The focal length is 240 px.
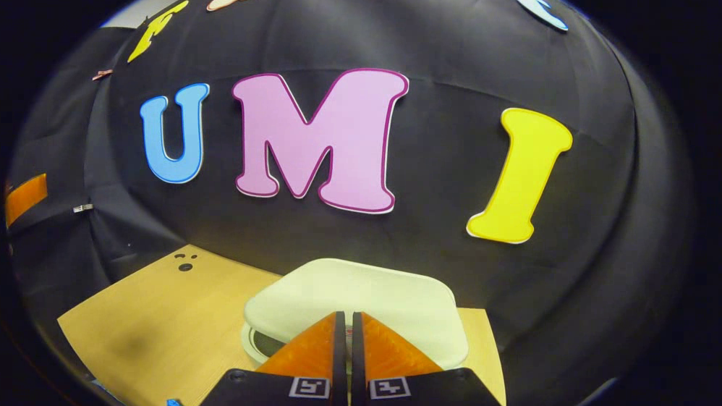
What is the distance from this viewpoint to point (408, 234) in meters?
0.448

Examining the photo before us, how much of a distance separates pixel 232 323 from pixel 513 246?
2.146ft

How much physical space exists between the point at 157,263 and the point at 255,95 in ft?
2.359

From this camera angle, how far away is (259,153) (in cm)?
42.9

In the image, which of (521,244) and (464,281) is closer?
(521,244)

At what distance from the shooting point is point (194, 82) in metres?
0.371

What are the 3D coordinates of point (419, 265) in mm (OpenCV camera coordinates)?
(128, 151, 479)

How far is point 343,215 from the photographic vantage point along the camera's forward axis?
457mm

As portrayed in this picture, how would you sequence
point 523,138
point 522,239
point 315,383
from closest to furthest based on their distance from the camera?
point 315,383 < point 523,138 < point 522,239

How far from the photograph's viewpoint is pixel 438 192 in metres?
0.396

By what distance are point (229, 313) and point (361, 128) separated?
55.3 centimetres

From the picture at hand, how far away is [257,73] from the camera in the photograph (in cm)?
35.8

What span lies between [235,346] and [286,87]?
59.3 centimetres

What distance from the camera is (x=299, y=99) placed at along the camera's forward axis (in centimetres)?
37.0

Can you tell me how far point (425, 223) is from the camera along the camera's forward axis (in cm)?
42.9

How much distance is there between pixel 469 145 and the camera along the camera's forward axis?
34.9cm

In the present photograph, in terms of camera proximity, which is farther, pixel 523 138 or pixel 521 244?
pixel 521 244

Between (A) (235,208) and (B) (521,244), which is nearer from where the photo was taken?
(B) (521,244)

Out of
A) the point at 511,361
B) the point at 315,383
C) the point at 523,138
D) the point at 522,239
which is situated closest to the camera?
the point at 315,383

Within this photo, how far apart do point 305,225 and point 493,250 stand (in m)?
0.403

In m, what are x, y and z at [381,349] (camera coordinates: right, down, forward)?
(0.012, 0.081, 0.094)

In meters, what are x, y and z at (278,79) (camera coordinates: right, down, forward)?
(-0.147, -0.263, 0.358)

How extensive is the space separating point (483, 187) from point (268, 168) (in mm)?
409
